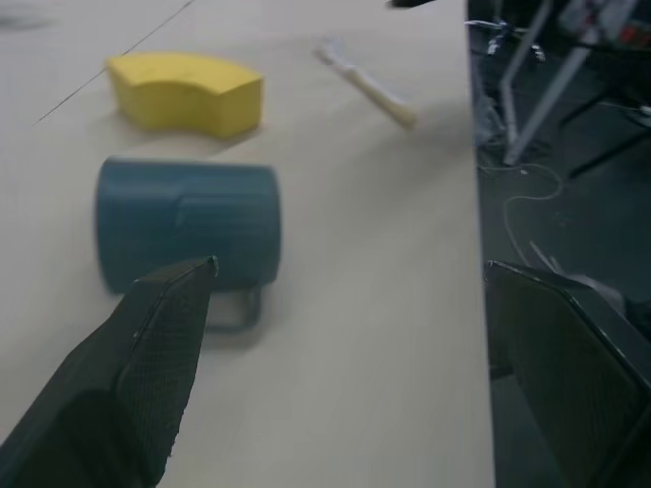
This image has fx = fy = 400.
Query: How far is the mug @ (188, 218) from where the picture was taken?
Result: Close to 190 millimeters.
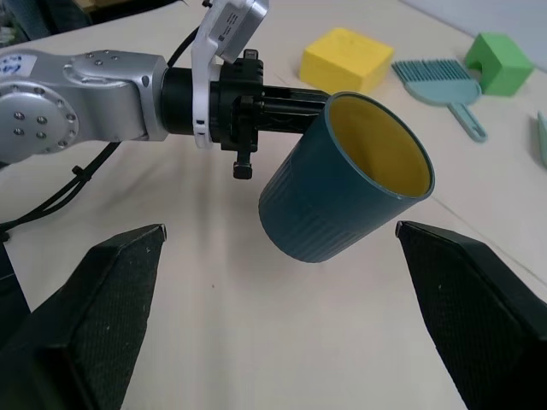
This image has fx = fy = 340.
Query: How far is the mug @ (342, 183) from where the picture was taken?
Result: Close to 171 millimeters.
